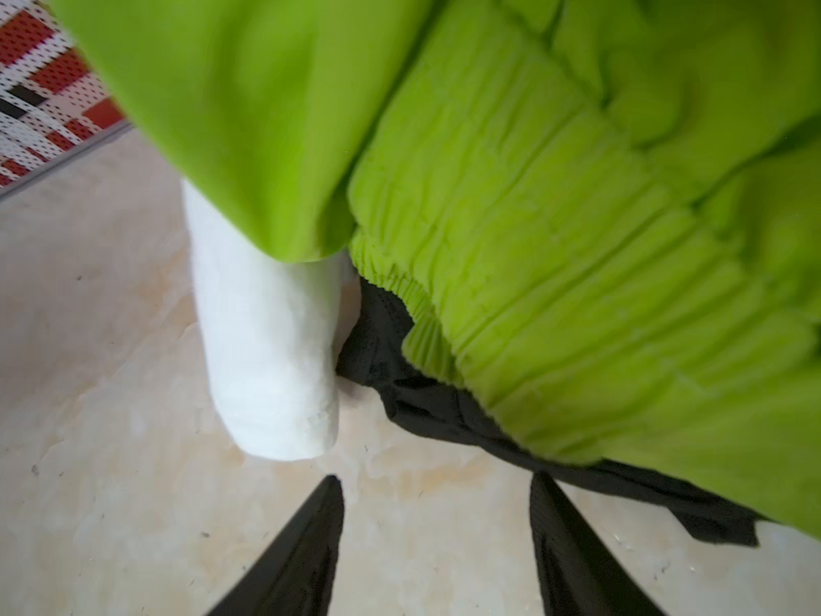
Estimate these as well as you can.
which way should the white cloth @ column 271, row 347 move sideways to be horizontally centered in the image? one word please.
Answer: right
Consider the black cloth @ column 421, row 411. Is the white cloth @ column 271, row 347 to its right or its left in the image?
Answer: left
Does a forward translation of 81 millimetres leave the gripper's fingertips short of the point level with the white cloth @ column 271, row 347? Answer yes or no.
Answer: no
